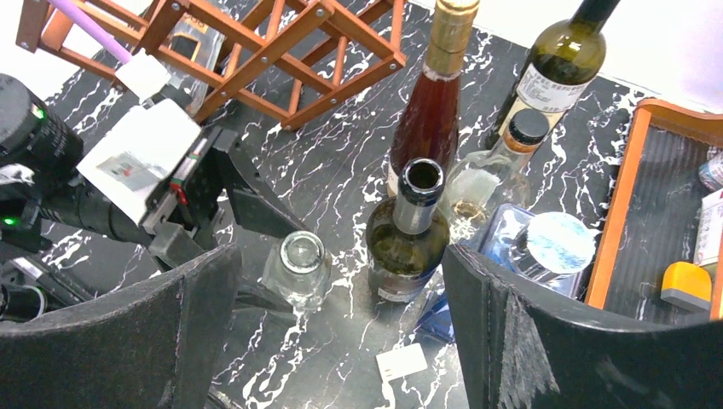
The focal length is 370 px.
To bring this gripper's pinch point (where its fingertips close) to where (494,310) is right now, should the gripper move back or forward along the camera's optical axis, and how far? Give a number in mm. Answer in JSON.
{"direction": "back", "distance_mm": 53}

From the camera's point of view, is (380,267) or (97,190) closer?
(97,190)

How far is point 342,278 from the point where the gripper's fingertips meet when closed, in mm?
355

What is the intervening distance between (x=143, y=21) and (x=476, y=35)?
21.28 inches

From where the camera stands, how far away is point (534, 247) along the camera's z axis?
18.7 cm

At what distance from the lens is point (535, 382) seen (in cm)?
7.5

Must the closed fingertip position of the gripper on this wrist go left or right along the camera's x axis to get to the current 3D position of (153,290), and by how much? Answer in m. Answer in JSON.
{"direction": "left", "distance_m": 0.044}

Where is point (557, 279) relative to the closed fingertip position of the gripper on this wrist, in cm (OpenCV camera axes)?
(10.9, 2.0, 4.1)

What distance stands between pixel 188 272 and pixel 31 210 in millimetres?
243

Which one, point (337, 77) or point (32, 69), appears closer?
point (337, 77)

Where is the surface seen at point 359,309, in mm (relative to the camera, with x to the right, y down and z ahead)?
(-4, 131, 479)

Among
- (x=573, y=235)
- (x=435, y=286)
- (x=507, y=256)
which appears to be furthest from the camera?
(x=435, y=286)

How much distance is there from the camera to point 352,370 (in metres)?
0.452

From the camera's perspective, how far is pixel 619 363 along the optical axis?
0.172 feet

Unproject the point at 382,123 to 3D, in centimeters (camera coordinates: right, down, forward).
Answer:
(3.2, -13.4, 58.8)

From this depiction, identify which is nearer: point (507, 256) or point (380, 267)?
point (507, 256)

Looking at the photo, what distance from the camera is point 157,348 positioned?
0.086m

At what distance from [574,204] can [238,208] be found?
46.1 cm

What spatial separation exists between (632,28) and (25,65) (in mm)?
979

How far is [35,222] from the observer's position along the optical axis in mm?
268

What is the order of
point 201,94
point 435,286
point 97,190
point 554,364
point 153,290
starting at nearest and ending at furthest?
1. point 554,364
2. point 153,290
3. point 97,190
4. point 435,286
5. point 201,94

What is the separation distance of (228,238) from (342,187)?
17.8 centimetres

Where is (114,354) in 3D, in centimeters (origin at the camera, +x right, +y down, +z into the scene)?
(-4.8, 2.8, 7.1)

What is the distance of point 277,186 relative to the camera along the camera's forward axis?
0.550 meters

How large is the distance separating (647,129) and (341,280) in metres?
0.519

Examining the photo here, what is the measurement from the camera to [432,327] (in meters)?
0.444

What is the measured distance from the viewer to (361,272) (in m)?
0.498
